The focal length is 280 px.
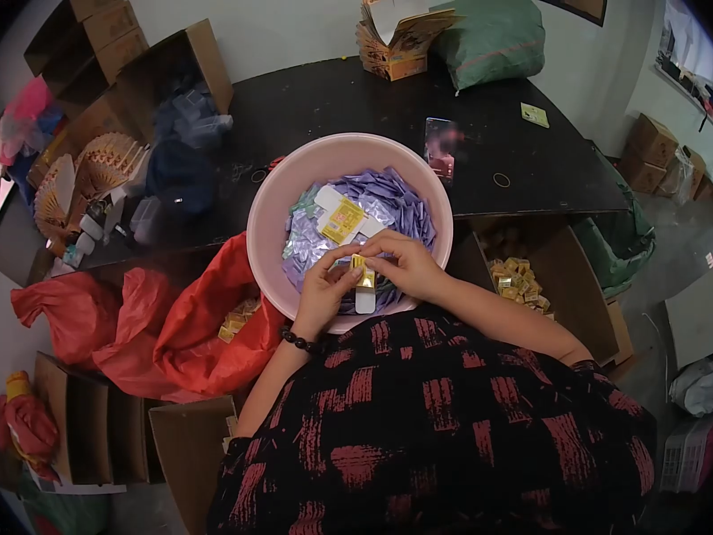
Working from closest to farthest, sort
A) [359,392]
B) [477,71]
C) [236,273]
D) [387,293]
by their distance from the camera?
[359,392], [387,293], [236,273], [477,71]

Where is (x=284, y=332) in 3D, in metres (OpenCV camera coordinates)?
(-0.101, 0.091, 0.368)

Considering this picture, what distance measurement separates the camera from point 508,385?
0.198m

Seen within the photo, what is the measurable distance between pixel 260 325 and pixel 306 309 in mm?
249

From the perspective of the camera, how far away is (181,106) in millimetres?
735

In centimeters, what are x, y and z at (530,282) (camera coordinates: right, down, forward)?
(60.3, 5.2, 81.3)

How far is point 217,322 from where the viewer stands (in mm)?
652

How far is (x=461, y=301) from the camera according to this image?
1.119 feet

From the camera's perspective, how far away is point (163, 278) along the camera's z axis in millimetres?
607

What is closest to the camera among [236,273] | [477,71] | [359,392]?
[359,392]

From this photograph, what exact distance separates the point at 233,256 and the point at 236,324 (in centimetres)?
20.4

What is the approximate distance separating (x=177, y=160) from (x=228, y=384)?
0.614m

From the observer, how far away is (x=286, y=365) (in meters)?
0.366

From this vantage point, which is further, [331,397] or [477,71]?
[477,71]

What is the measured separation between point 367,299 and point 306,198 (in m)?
0.256

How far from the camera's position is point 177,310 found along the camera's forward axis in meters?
0.544

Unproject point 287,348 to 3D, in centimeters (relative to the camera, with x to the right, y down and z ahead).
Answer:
(-9.6, 11.3, 36.4)

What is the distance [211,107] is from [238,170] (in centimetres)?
37.3

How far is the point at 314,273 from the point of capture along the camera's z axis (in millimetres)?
390

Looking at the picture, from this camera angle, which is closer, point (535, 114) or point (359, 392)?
point (359, 392)

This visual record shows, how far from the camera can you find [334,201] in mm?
533

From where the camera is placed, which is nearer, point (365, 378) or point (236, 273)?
point (365, 378)

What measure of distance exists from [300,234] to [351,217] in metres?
0.108
